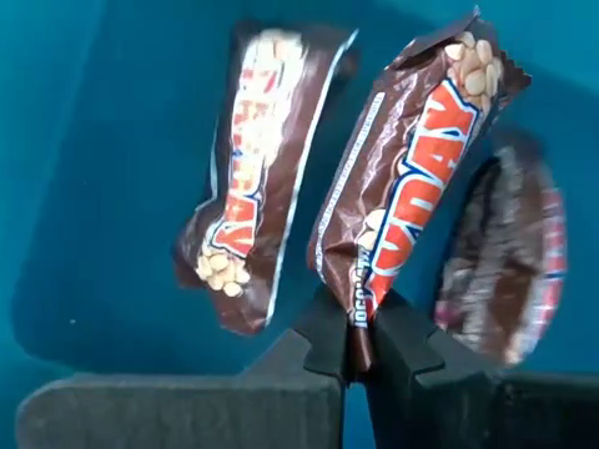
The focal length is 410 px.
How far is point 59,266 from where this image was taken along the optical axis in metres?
0.15

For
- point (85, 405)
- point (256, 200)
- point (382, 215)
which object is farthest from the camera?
point (256, 200)

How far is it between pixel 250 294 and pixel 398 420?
6.7 cm

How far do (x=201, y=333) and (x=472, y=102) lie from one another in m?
0.12

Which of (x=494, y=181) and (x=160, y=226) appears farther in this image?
(x=160, y=226)

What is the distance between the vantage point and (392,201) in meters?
0.08

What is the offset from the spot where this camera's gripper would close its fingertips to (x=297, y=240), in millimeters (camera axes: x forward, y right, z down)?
(41, -15, -14)

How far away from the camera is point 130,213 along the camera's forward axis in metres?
0.15

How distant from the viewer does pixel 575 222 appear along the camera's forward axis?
0.15m

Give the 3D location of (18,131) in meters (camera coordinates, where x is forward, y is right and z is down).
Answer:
(0.145, -0.099, -0.033)

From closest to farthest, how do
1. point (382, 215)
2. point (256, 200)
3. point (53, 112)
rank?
point (382, 215), point (256, 200), point (53, 112)

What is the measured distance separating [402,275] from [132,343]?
0.344ft

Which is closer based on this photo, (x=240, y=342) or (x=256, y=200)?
(x=256, y=200)

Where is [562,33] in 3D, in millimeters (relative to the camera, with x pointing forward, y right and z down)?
(136, 91, -66)

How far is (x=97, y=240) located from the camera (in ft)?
0.49

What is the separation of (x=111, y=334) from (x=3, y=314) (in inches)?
1.55

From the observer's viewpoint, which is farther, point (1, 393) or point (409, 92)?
point (1, 393)

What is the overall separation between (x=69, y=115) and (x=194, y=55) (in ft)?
0.16

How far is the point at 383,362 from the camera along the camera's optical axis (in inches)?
2.89

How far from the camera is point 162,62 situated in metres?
0.14

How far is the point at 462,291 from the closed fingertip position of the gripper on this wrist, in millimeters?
45

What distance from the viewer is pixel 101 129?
14.5cm

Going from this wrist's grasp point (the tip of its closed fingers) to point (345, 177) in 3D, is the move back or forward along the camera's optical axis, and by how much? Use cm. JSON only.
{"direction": "back", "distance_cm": 2.0}

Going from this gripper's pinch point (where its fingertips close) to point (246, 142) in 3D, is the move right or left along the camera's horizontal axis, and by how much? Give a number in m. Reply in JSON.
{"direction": "left", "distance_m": 0.030}

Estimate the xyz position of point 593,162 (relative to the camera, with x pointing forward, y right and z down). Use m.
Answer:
(0.150, 0.113, -0.024)

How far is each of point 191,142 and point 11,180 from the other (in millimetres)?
65

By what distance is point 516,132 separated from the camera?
139mm
